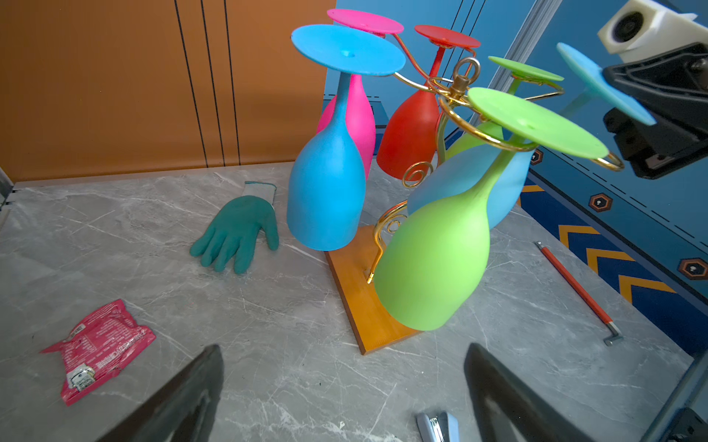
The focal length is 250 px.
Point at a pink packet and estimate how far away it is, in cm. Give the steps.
Location: (100, 348)
Opposite edges: (76, 325), (116, 376)
Span in pixels = sqrt((116 - 76)**2 + (376 - 325)**2) = 65 px
True span ~ 8.2 cm
Distance = focal length * true span / span in pixels = 250 * 8.2 / 65 = 31.5 cm
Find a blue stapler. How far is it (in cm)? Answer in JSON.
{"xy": [436, 424], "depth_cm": 31.1}
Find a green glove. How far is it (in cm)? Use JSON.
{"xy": [237, 229], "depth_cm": 44.7}
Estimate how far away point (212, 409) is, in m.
0.084
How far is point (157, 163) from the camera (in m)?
0.545
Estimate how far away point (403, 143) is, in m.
0.341
